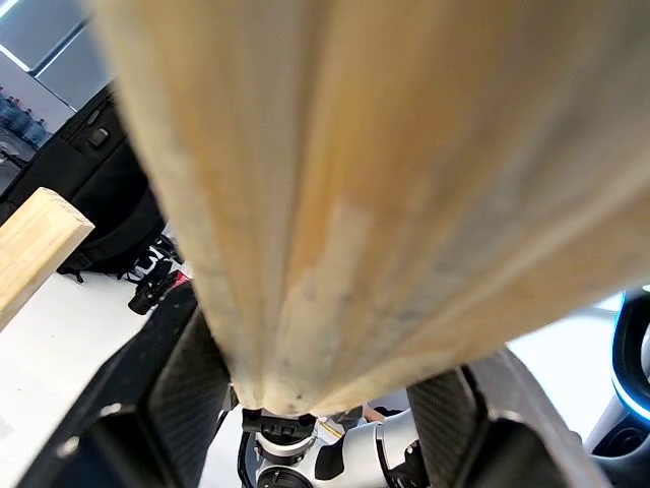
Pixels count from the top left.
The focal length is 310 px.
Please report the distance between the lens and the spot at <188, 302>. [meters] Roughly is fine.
0.07 m
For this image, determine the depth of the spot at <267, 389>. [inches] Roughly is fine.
3 in
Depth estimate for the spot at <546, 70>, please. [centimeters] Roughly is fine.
4 cm
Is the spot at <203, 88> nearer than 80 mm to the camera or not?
Yes
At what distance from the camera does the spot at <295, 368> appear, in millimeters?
67 mm
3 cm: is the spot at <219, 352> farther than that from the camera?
Yes
